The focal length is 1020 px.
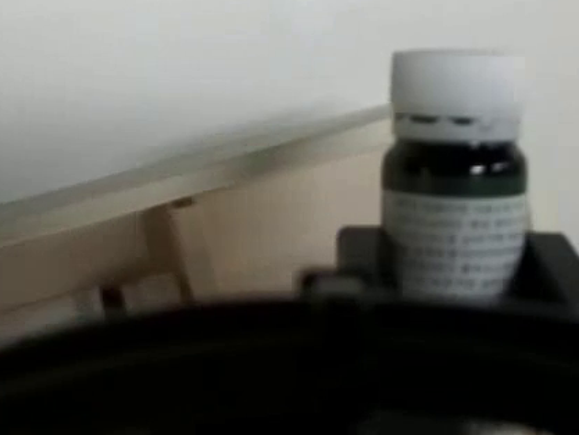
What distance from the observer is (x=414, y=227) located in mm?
155

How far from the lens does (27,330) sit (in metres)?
0.240

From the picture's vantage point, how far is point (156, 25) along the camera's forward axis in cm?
25.6

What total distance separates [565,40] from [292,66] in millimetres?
76

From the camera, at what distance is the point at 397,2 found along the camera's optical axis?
267 mm

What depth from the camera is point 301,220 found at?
25.8 cm

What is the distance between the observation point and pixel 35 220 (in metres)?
0.232

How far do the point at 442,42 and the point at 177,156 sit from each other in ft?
0.252

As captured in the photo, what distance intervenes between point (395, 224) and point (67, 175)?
0.412 feet

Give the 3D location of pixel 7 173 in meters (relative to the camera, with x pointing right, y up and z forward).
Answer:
(-0.071, 0.011, 0.256)

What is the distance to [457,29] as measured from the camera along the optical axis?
0.890 feet

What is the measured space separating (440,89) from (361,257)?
0.028m

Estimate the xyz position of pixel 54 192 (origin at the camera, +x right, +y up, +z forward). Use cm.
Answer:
(-6.0, 0.6, 25.8)

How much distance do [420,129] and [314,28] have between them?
0.115m

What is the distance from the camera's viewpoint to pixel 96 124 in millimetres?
258

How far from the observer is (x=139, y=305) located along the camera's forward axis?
24.6 cm

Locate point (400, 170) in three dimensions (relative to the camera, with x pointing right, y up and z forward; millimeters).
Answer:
(17, 7, 157)
